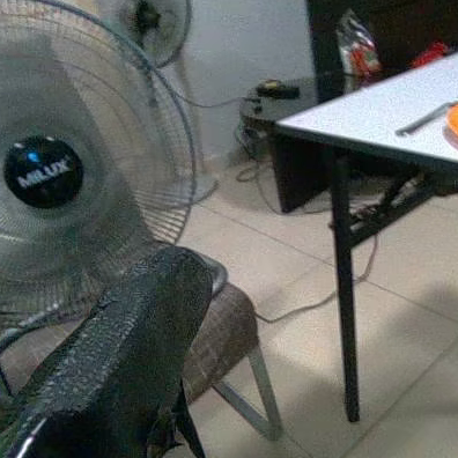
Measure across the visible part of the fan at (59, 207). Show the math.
Physical size ≈ 45.4 cm
Edges: (59, 2), (59, 319)
Size in the image = 319 - 2 = 317 px
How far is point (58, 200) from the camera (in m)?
0.632
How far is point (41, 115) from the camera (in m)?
0.627
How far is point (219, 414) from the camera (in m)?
1.106
